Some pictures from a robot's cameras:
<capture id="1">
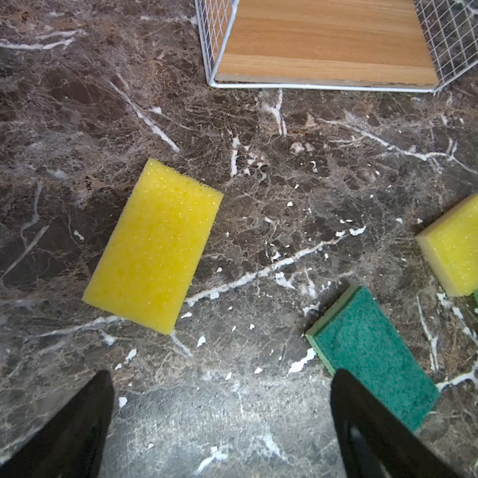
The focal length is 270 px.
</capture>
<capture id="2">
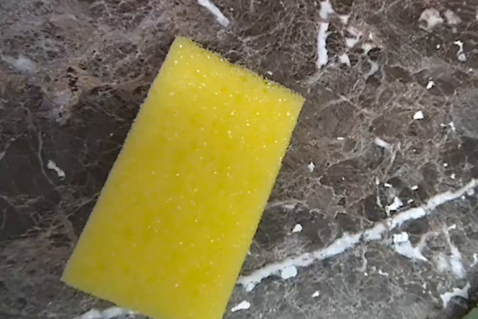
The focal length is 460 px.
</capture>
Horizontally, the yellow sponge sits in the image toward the left.
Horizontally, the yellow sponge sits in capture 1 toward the left.
